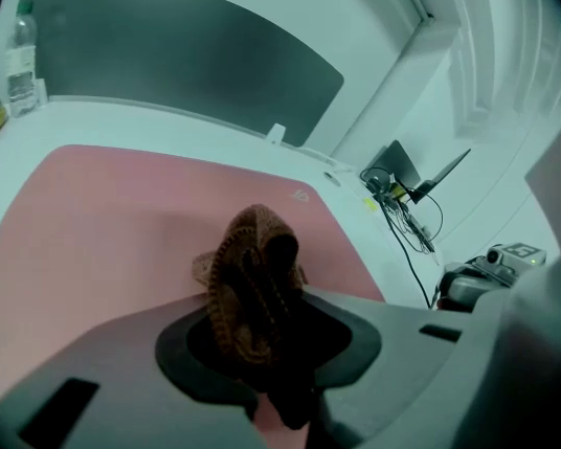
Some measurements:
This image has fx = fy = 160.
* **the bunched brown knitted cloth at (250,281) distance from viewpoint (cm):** 8.0
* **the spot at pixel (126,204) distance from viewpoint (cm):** 10.7
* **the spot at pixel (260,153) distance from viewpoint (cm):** 31.8
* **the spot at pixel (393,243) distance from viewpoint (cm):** 41.4
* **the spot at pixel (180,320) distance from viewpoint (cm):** 6.0
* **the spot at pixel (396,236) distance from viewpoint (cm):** 38.0
